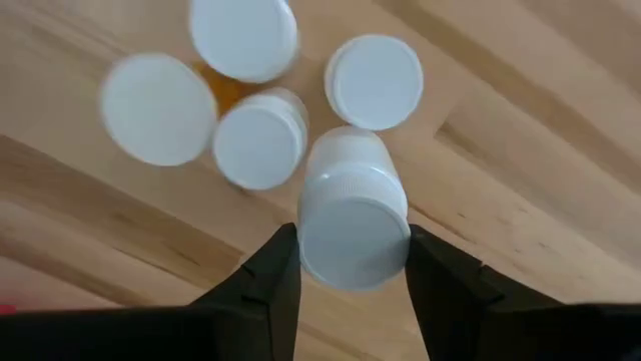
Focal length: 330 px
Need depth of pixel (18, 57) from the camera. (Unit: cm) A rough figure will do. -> 18 centimeters
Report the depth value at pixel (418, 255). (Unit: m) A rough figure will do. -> 0.09 meters
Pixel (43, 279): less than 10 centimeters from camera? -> no
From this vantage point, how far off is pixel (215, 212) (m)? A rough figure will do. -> 0.22 meters
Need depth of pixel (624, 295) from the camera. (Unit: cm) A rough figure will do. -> 26 centimeters
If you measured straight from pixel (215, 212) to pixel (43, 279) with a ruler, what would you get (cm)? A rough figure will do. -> 14 centimeters
